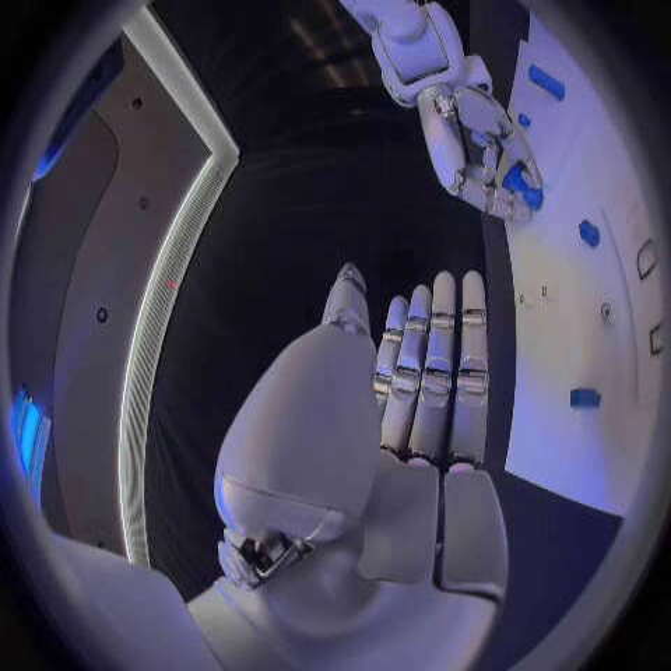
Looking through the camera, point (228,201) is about 1112 millimeters away.
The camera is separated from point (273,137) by 1144 millimeters.
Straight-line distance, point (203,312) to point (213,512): 813 millimeters.
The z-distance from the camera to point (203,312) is 884 millimeters.
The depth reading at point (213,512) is 597 millimeters.
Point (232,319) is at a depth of 797 millimeters.
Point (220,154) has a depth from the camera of 1184 millimeters.
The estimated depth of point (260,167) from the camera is 1098 millimeters.
